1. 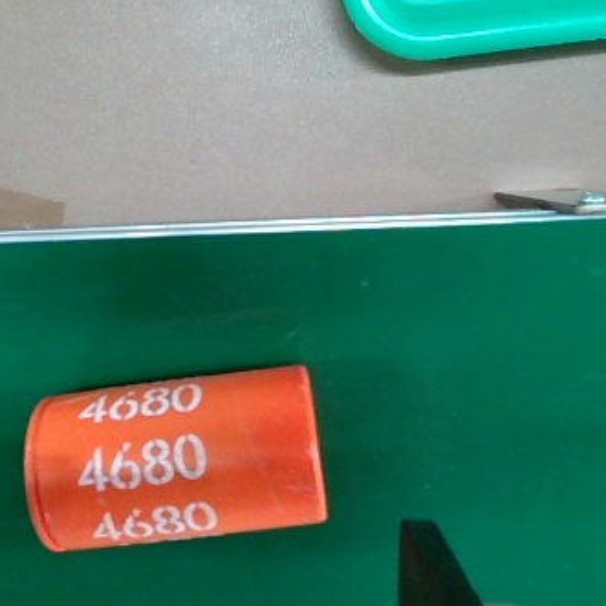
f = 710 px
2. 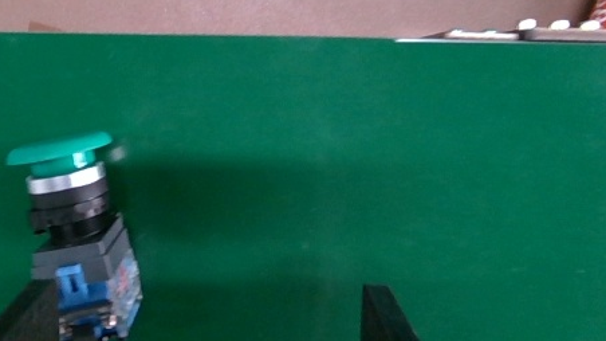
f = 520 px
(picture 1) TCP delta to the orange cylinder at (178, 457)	Left 0.7 cm, up 0.7 cm, forward 3.2 cm
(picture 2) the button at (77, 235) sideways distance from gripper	Left 5.2 cm
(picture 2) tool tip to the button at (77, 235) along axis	2.8 cm
